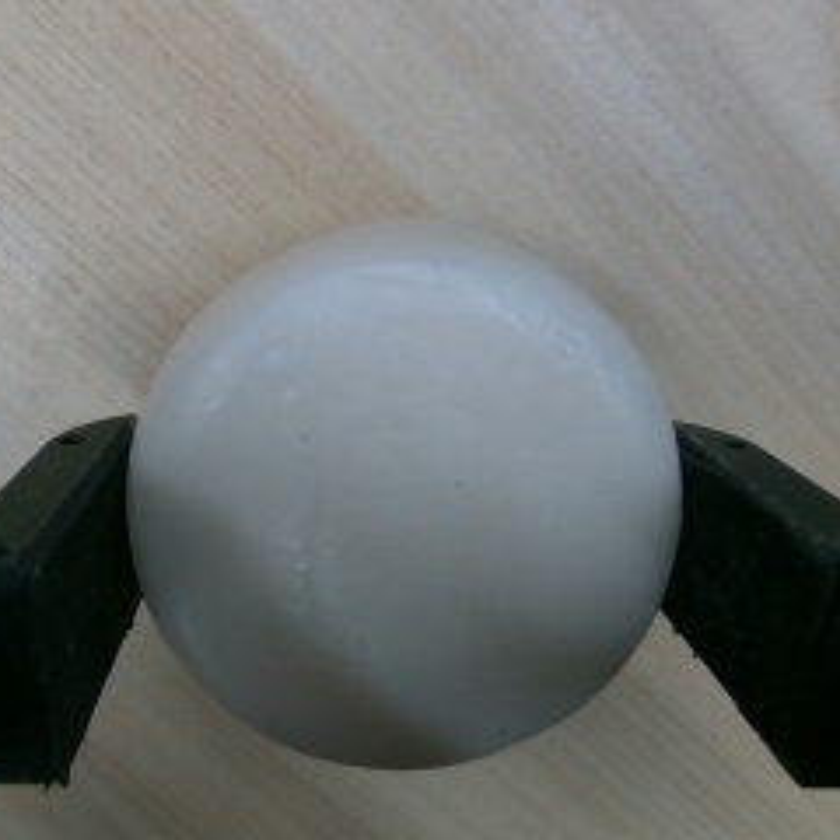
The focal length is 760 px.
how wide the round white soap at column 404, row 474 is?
5.8 cm.

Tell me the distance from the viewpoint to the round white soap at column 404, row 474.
7.4 cm.

